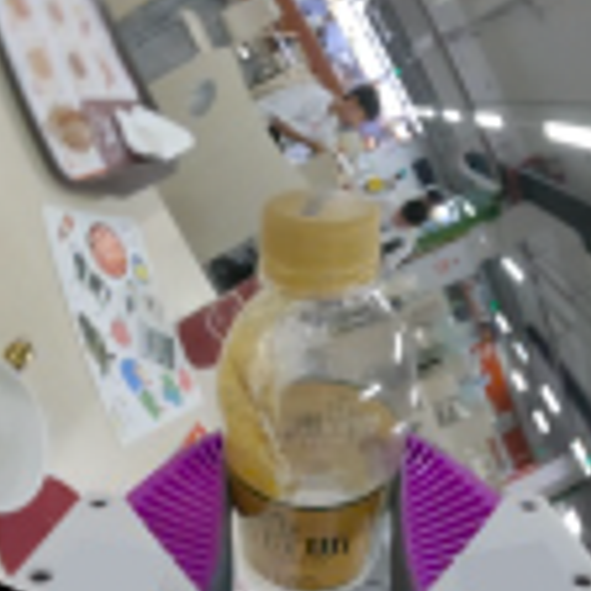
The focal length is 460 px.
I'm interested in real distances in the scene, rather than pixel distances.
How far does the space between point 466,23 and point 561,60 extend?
6.215ft

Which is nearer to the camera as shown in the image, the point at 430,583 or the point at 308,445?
the point at 430,583

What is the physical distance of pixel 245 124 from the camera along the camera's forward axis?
2.514 ft

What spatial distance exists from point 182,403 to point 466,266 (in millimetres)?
6871

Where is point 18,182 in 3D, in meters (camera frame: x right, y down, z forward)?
(-0.230, -0.087, 0.321)

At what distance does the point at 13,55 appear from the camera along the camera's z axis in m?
0.328

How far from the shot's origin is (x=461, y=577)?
70mm

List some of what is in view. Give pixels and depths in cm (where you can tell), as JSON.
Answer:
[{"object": "printed sheet", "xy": [118, 292], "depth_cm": 40.6}, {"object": "clear plastic bottle", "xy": [324, 382]}]

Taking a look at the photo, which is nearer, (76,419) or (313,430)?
(313,430)

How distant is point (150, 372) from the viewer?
15.93 inches

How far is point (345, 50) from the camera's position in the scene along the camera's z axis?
675.3 cm

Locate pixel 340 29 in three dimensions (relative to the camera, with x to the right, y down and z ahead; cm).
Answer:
(69.4, -432.3, 660.0)

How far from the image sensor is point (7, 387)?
200mm

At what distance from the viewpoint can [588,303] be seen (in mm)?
5425

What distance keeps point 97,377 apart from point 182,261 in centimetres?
23.7

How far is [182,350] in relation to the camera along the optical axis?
1.541 ft

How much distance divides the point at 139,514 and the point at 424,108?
8.121 m

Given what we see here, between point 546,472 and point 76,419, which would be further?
point 546,472
